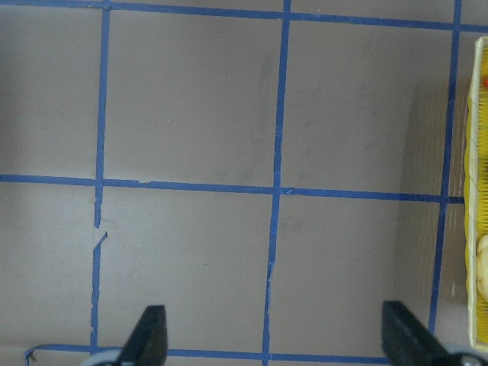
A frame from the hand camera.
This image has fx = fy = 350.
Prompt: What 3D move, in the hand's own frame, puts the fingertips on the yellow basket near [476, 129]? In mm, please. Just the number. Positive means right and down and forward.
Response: +264, -95, +279

